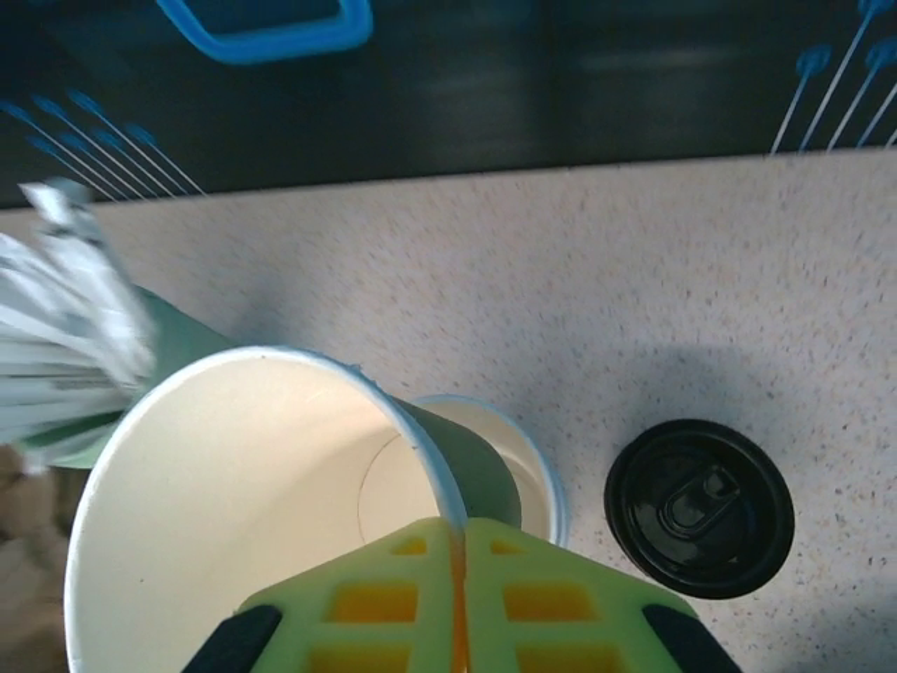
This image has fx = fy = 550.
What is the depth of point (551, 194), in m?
0.442
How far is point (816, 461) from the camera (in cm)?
33.4
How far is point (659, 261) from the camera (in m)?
0.401
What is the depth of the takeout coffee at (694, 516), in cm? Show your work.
True size: about 8.9 cm
Endpoints: (642, 569), (761, 450)
Size in pixels = sqrt((761 - 642)^2 + (569 - 450)^2) = 168 px
Depth = focal length * true size / size in pixels = 550 * 8.9 / 168 = 29.1 cm
